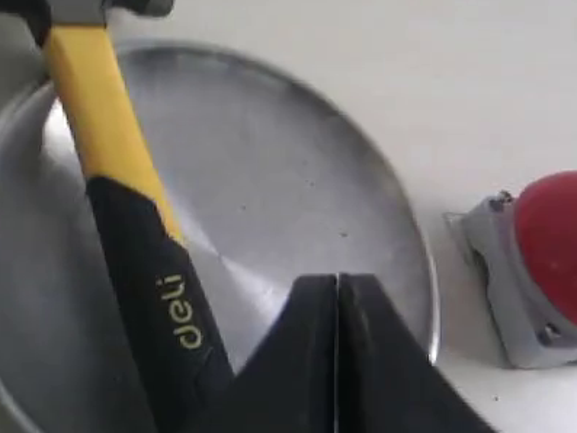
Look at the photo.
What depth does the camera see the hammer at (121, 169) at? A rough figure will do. 262 millimeters
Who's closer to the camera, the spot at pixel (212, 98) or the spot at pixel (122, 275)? the spot at pixel (122, 275)
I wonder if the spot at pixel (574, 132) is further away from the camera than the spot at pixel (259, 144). yes
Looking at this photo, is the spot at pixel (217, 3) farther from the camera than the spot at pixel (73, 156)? yes
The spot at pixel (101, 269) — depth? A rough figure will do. 278 millimeters
